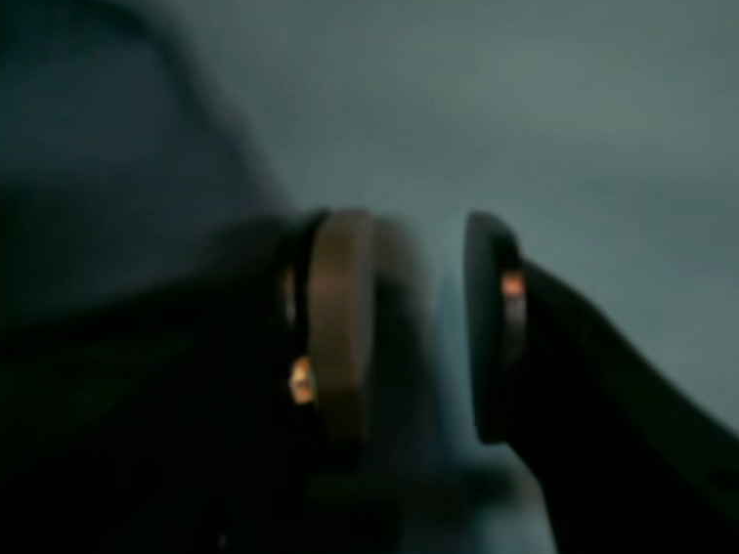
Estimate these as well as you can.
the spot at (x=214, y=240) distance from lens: 142 mm
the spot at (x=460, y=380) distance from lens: 137 mm
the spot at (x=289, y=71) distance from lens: 149 mm
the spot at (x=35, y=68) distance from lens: 165 mm
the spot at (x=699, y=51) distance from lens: 125 mm
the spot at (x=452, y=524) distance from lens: 138 mm
